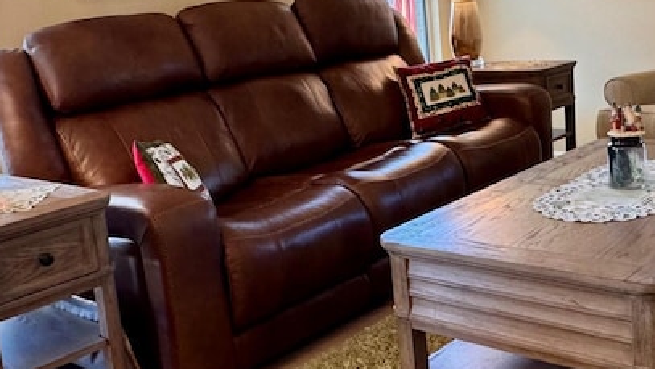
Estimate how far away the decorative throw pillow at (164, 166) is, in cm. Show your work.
Endpoints: (132, 142), (205, 191)
Actual size ≈ 26.7 cm
Size in the image = √((205 − 132)² + (191 − 142)²) = 88 px
Focal length ≈ 780 px
Depth = focal length × actual size / size in the image = 780 × 26.7 / 88 = 236.7 cm
